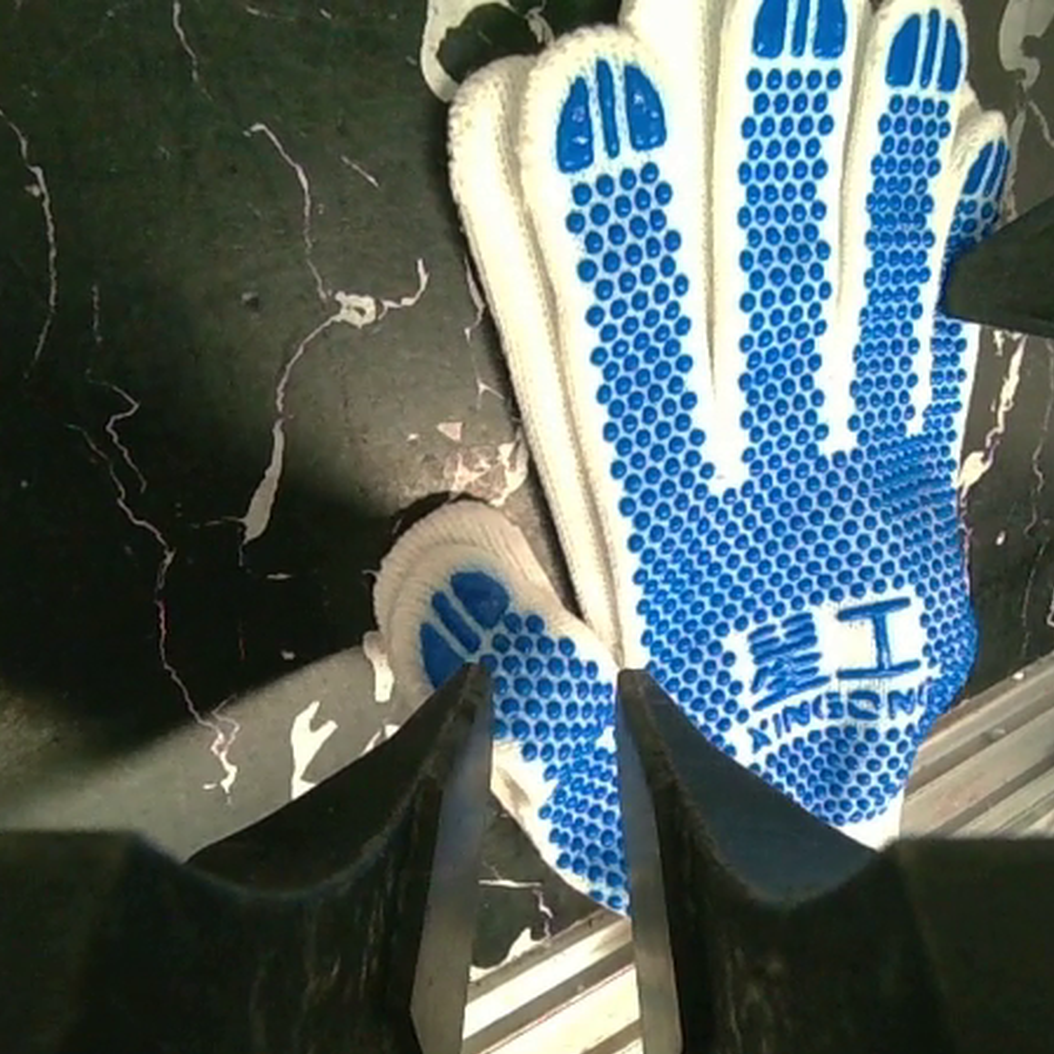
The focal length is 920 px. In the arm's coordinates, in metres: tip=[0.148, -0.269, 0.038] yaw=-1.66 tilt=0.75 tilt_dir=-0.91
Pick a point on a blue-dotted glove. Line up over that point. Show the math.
Blue-dotted glove: at (719, 198)
Going straight down, the gripper lands at: (509, 654)
Error right in the picture ≈ 0.042 m
Error up in the picture ≈ 0.074 m
Picture right, in the arm's axes = (cos(yaw), sin(yaw)) = (cos(-1.66), sin(-1.66)) = (-0.089, -0.996)
Picture up, in the arm's axes = (-sin(yaw), cos(yaw)) = (0.996, -0.089)
Move = error right × picture right + error up × picture up = 0.042 × (-0.089, -0.996) + 0.074 × (0.996, -0.089) = (0.070, -0.048) m
Target = tip + move = (0.148, -0.269) + (0.070, -0.048) = (0.218, -0.317) m
Length of the move = √(0.070² + (-0.048)²) = 0.085 m
Lined up to begin with (within 0.02 m)? 0.085 ≥ 0.02, so no
